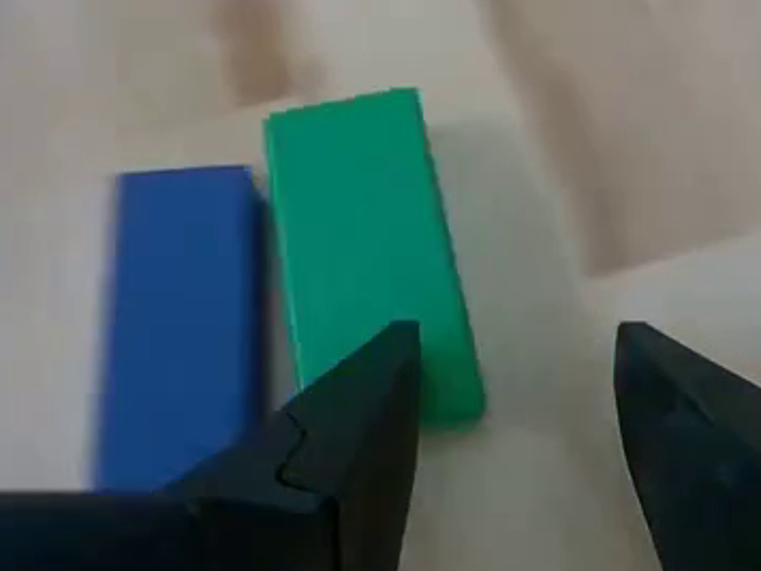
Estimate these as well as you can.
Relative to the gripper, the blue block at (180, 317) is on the left.
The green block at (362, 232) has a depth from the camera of 4.7 inches.
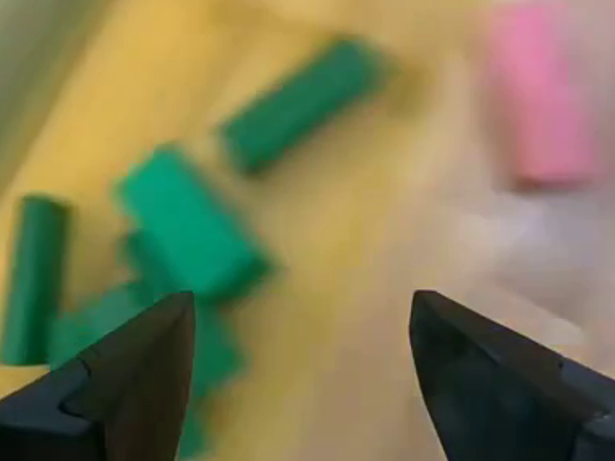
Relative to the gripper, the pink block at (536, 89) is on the right.
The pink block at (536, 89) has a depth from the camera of 7.9 inches.
